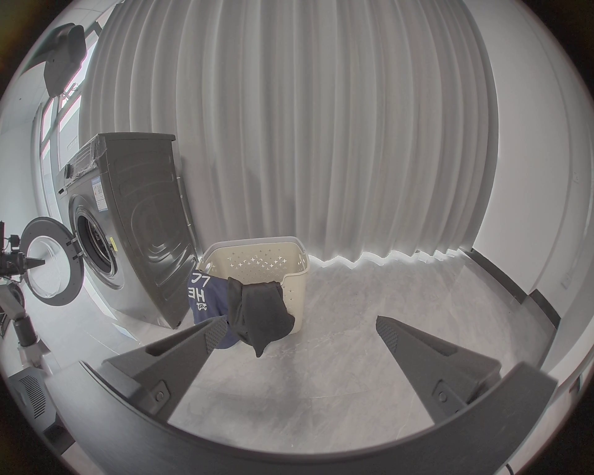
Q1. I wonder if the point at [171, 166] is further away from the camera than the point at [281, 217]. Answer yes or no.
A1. No.

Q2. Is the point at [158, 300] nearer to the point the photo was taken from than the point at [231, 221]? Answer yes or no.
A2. Yes.

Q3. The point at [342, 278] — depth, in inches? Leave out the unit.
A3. 37.7

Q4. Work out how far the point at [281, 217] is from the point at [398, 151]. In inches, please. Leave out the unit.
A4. 31.6

